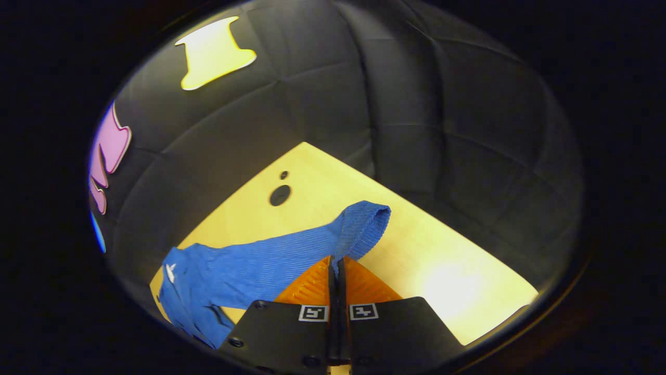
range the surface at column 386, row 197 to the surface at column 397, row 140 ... 14.9 in
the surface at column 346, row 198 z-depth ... 9.7 in
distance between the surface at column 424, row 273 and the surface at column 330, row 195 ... 7.3 in
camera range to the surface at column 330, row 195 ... 10.3 in
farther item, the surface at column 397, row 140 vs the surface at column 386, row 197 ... the surface at column 397, row 140
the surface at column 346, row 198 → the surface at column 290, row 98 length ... 12.1 in
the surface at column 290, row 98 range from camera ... 13.1 in
